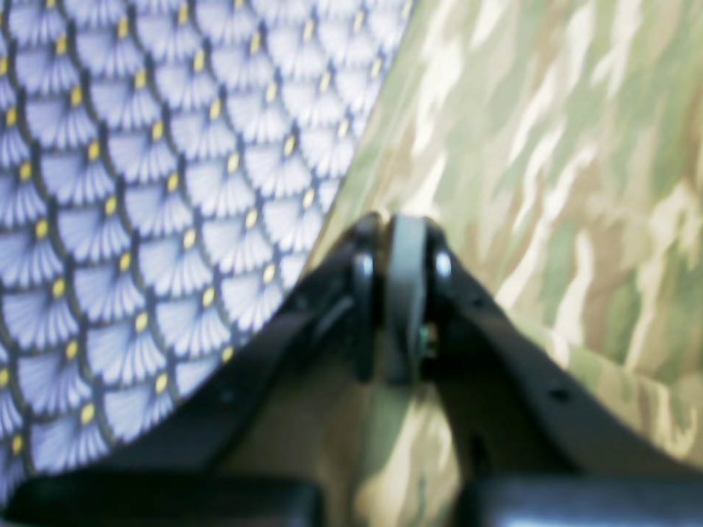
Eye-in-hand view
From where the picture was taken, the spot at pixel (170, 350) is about 18 cm away.
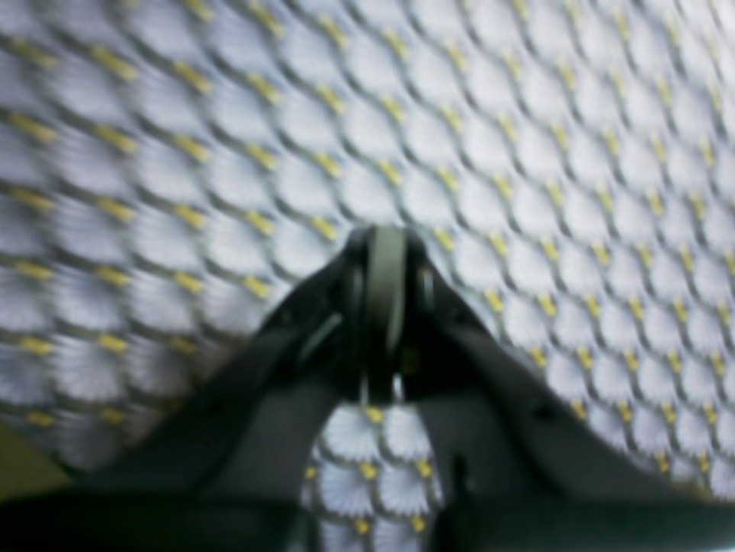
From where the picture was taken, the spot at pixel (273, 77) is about 18 cm away.
